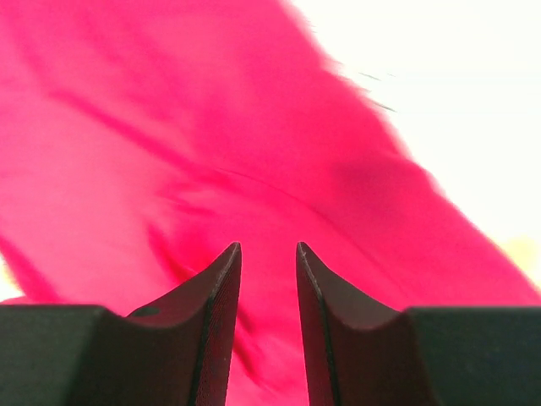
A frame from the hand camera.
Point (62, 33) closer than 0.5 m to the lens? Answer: Yes.
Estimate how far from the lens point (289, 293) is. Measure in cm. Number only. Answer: 23.5
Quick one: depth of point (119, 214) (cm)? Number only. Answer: 25.8
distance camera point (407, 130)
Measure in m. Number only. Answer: 0.197
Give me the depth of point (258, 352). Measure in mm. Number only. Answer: 249
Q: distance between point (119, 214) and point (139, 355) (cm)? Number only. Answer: 23.7
